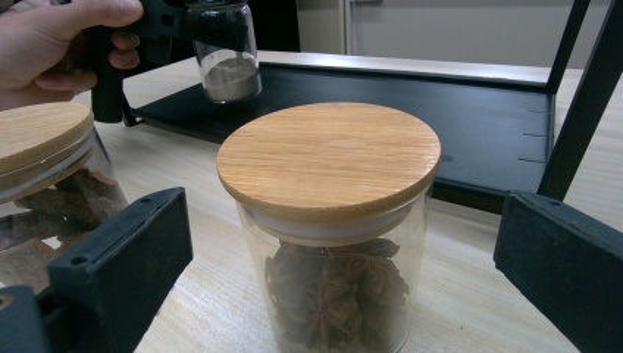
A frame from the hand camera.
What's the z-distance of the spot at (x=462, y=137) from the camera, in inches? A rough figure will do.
Somewhere near 10 in.
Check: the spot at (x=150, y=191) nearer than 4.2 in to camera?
nope
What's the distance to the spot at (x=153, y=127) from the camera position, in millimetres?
Around 348 mm.
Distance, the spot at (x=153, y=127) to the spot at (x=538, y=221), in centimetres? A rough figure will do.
Close to 36 cm.
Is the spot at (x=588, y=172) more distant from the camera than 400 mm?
nope
